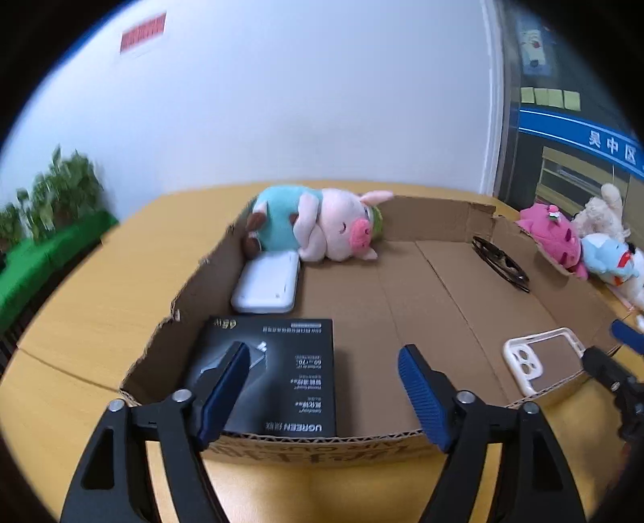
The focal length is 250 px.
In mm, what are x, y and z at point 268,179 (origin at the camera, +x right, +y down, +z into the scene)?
(-185, -334, 782)

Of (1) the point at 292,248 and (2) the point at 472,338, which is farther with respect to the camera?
(1) the point at 292,248

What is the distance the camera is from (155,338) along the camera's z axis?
116mm

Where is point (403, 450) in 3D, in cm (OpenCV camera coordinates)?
(4.7, 10.1, 11.4)

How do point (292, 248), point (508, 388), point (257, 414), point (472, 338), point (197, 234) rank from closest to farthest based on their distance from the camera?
1. point (257, 414)
2. point (508, 388)
3. point (472, 338)
4. point (292, 248)
5. point (197, 234)

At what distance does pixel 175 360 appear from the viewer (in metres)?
0.131

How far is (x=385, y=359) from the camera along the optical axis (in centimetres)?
20.3

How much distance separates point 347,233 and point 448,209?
22.0 centimetres

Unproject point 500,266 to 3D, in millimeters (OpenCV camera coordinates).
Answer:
(279, -17, 319)

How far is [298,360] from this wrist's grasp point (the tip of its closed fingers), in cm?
3.0

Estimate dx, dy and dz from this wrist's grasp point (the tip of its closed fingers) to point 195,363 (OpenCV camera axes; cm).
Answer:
(-8.5, 2.2, 1.1)

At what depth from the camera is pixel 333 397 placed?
0.128 m

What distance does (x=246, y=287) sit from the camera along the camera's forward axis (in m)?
0.243

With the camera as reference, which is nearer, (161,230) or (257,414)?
(257,414)

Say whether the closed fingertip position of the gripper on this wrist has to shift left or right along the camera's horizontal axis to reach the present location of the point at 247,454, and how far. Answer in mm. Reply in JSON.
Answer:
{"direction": "left", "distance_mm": 44}

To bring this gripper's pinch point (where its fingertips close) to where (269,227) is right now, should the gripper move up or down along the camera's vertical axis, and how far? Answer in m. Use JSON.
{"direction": "up", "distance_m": 0.096}

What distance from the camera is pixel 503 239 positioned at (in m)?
0.345

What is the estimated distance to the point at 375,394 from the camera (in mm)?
173

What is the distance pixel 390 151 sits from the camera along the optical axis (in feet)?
2.457

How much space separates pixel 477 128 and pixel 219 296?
1027mm

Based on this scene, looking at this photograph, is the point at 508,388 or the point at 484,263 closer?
the point at 508,388

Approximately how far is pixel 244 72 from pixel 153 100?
0.353 m

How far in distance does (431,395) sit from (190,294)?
16.1 cm

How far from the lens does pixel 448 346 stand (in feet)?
0.696

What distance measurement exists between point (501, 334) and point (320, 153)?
73.8cm

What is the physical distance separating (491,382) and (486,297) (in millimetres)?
137

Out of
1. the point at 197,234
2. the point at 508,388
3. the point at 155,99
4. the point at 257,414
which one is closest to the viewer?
the point at 257,414
